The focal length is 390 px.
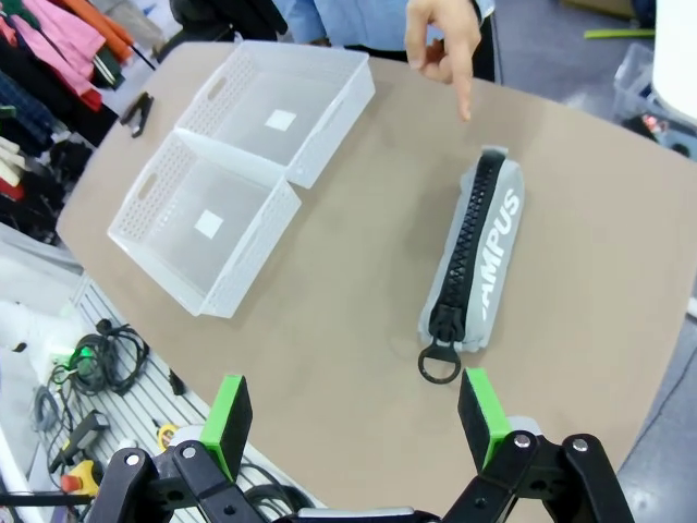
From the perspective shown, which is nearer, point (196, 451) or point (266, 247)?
point (196, 451)

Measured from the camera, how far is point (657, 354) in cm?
33.1

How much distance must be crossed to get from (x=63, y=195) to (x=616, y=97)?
334.1cm

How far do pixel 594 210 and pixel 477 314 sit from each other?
208 millimetres

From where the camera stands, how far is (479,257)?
0.37 m

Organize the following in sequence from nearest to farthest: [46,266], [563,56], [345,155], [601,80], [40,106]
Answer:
[345,155] → [40,106] → [601,80] → [563,56] → [46,266]

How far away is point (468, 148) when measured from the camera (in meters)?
0.49

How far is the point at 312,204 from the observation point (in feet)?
1.78

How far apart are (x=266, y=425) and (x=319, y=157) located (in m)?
0.36

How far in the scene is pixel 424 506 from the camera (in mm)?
371

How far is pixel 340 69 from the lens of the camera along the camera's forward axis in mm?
564

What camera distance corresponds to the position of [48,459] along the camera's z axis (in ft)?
2.45

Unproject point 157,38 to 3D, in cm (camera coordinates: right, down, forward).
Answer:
(-152.5, -183.2, 252.4)

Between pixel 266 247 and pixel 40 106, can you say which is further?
pixel 40 106

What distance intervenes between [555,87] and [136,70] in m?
2.90

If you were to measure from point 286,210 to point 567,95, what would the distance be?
1.54 meters

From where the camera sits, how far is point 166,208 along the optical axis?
651mm

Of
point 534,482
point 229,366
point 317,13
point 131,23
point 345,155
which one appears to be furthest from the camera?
point 131,23

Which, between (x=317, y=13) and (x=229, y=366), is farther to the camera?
(x=317, y=13)

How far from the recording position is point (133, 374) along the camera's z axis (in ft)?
2.39

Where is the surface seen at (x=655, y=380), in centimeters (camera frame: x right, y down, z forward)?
(33.1, 12.1, 32.4)

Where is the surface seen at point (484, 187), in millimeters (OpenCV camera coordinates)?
(131, -78, 363)

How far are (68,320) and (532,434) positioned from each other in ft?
3.52
